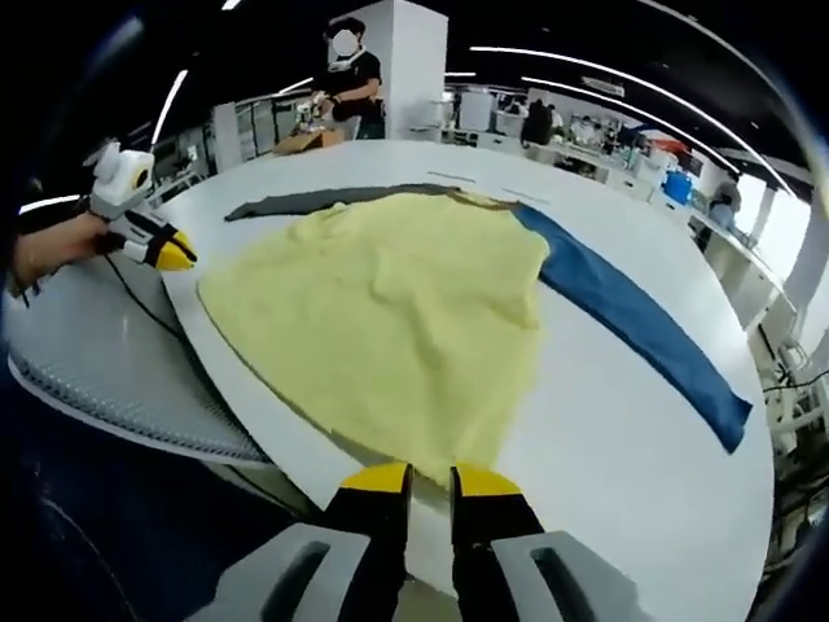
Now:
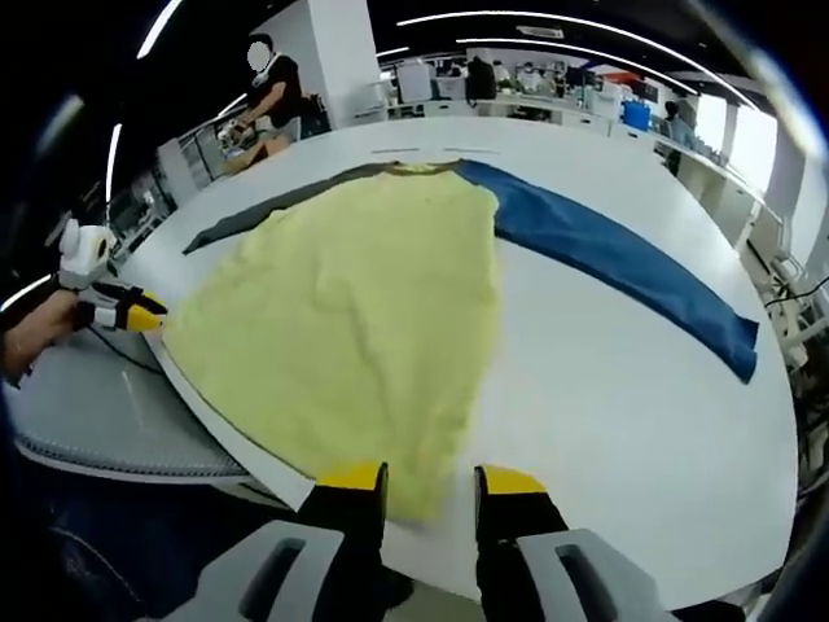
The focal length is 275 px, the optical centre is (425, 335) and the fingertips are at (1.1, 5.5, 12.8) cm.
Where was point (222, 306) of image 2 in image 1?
[269, 277]
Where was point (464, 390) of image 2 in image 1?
[500, 411]
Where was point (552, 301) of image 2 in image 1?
[580, 349]
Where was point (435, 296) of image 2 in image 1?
[485, 322]
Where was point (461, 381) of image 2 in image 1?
[500, 400]
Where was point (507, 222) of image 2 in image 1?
[551, 270]
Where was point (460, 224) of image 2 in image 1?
[512, 262]
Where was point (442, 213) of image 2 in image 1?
[497, 247]
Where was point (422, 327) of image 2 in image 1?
[471, 346]
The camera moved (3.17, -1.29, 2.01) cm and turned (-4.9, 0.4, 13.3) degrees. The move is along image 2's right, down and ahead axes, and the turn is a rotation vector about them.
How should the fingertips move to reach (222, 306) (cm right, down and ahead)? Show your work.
Same point in image 1: (269, 277)
Lens distortion: too large to triangulate
Depth ≈ 23.2 cm
Right of the camera ≈ -21.5 cm
Down from the camera ≈ -3.1 cm
From the fingertips = (right, down, depth) - fingertips = (-21.5, -3.1, 23.2) - (1.1, 5.5, 12.8) = (-22.6, -8.6, 10.4) cm
Would the fingertips close on that exact spot? no
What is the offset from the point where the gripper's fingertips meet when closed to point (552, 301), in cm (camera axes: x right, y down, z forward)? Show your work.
Same point in image 1: (580, 349)
Lens distortion: too large to triangulate
Depth ≈ 16.9 cm
Right of the camera ≈ 8.5 cm
Down from the camera ≈ -2.3 cm
From the fingertips = (right, down, depth) - fingertips = (8.5, -2.3, 16.9) - (1.1, 5.5, 12.8) = (7.4, -7.8, 4.1) cm
Would the fingertips close on that exact spot? no
